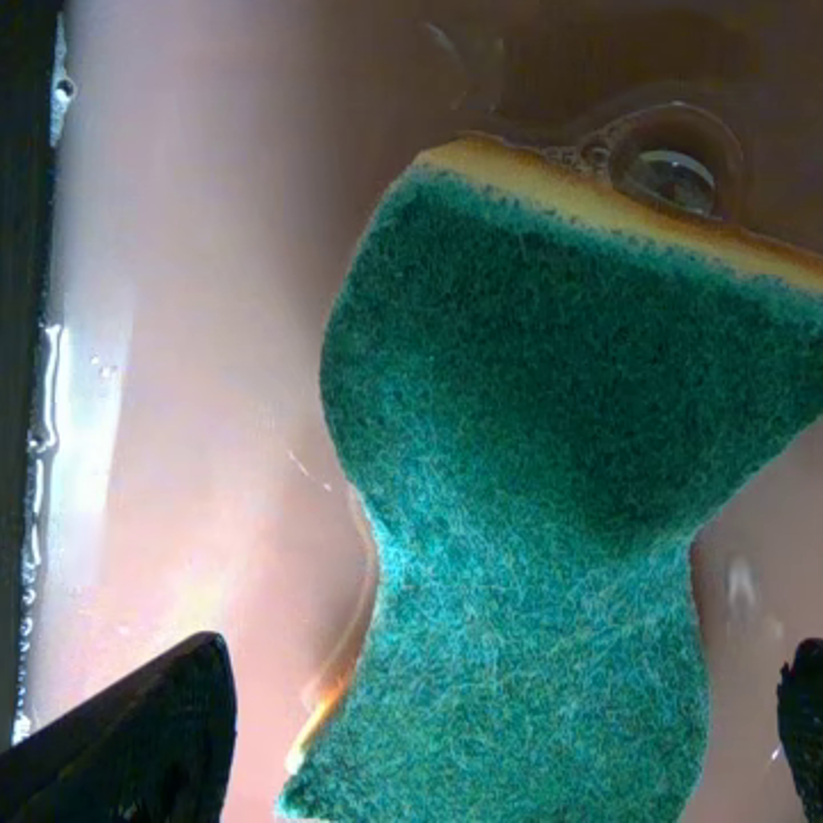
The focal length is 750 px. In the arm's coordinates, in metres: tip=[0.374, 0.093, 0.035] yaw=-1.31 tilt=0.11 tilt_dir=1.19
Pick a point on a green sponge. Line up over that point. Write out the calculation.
Green sponge: pixel (570, 478)
Going straight down, the gripper lands at: (511, 604)
Gap right in the image: about 0.007 m
Gap up in the image: about 0.022 m
Image right, in the arm's axes = (cos(yaw), sin(yaw)) = (cos(-1.31), sin(-1.31)) = (0.258, -0.966)
Image up, in the arm's axes = (-sin(yaw), cos(yaw)) = (0.966, 0.258)
Move = gap right * image right + gap up * image up = 0.007 * (0.258, -0.966) + 0.022 * (0.966, 0.258) = (0.023, -0.001) m
New position = tip + move = (0.374, 0.093) + (0.023, -0.001) = (0.397, 0.092) m
Distance to move = sqrt(0.023^2 + (-0.001)^2) = 0.023 m
Lined up before moving (within 0.02 m)? 0.023 >= 0.02, so no
